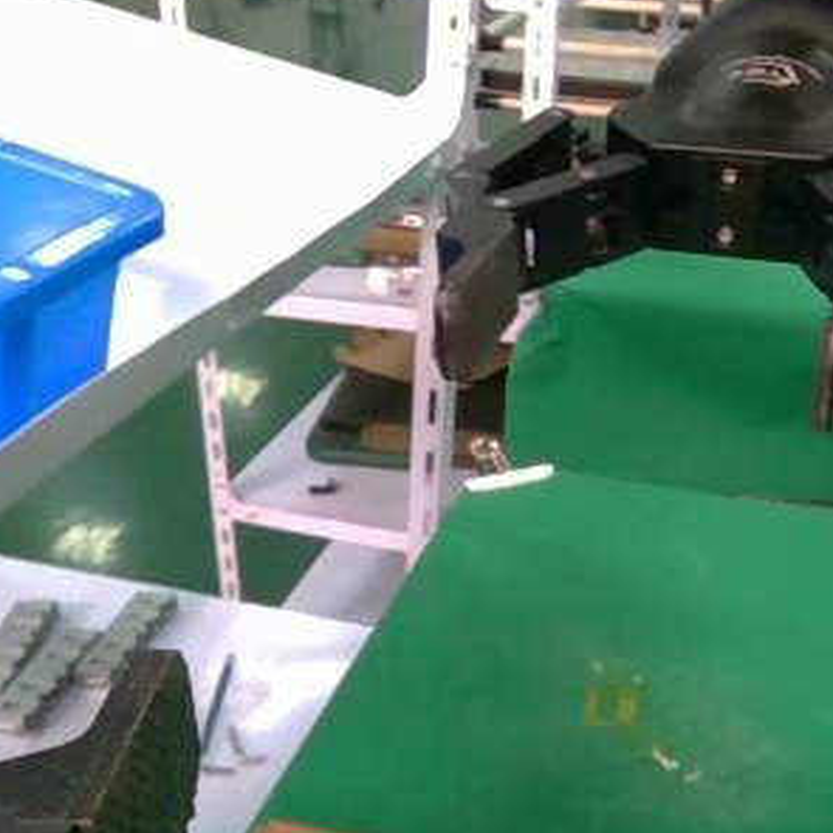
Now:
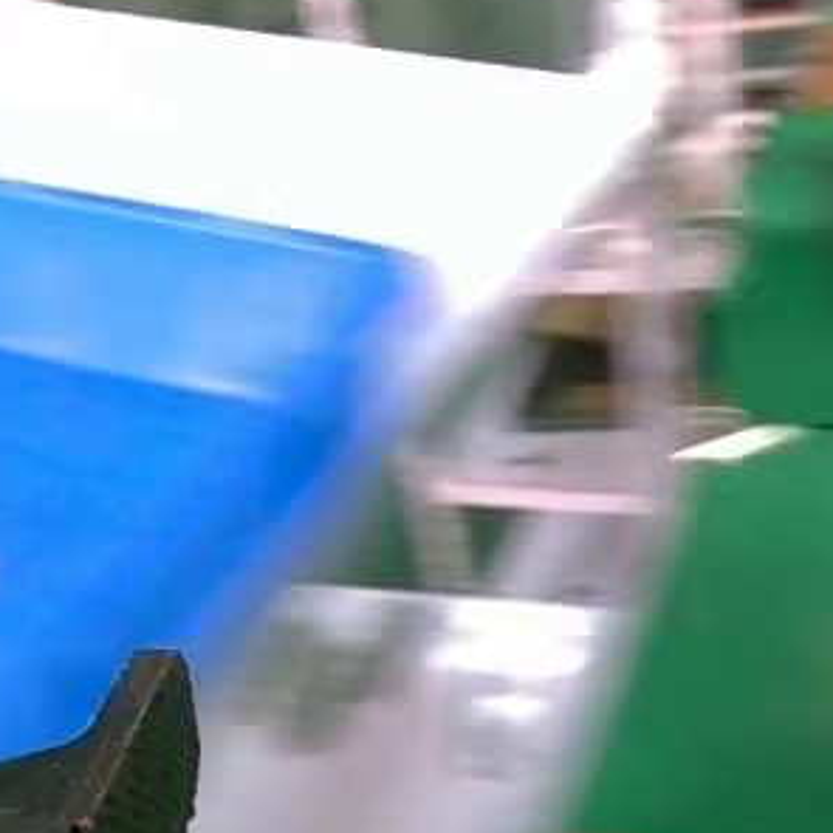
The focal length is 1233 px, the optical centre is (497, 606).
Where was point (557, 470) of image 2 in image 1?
[340, 499]
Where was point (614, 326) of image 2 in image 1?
[416, 370]
